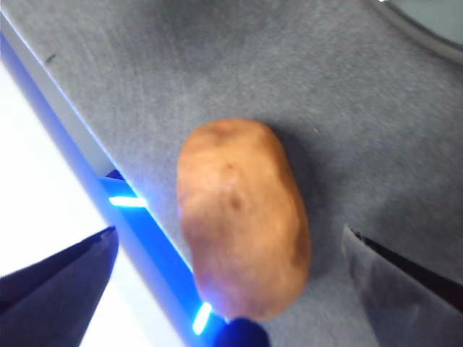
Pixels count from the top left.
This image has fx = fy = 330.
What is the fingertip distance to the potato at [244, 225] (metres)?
0.016
